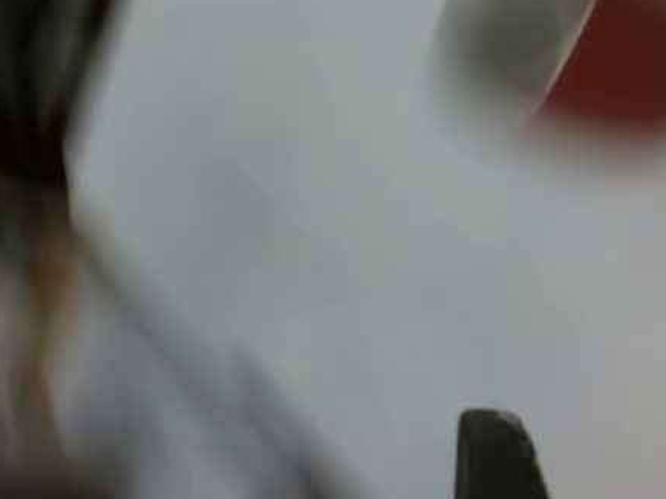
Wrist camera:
- Say whether the surface at (28, 5) sits closer to the lens than the surface at (426, 479) does.
- No.
- Estimate the distance from the camera to the surface at (16, 57).
- ~142.7 cm.
- how far the surface at (16, 57) from the surface at (224, 276)
- ~93.4 cm.
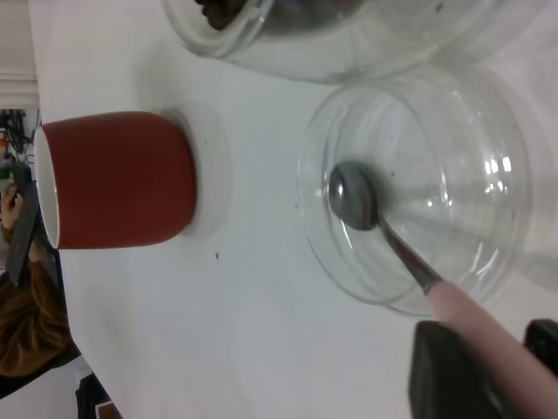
- Say whether the surface at (440, 101) sits closer to the lens than the surface at (41, 320) does.
- Yes.
- Estimate the distance from the camera to the surface at (223, 347).
- ~35.5 cm.
- how far the surface at (223, 347) from the surface at (41, 320)
- ~167.3 cm.
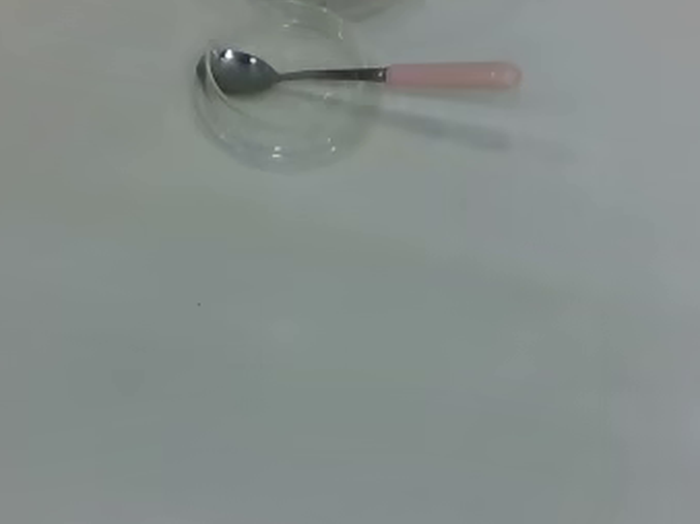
- Say whether the surface at (319, 448) sits closer to the lens than the surface at (432, 174) does.
- Yes.
- Estimate the distance from the camera to the surface at (641, 73).
- ~61.6 cm.
- how far the surface at (473, 153) from the surface at (641, 73)
- ~9.6 cm.
